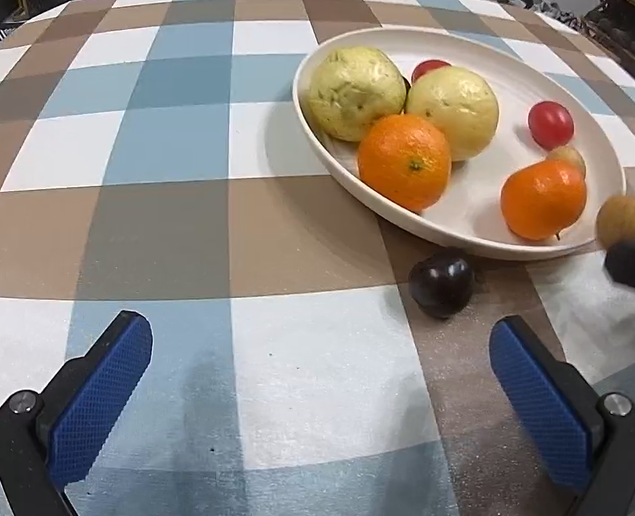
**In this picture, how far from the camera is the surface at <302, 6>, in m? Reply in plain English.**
It's 0.330 m away.

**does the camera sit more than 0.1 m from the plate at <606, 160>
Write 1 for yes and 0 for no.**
1

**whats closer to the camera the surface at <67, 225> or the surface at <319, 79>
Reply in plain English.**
The surface at <67, 225>, I think.

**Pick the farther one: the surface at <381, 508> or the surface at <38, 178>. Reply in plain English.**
That's the surface at <38, 178>.

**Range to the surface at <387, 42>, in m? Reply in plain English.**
Its depth is about 0.254 m.

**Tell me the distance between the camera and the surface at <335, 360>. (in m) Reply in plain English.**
0.154 m.

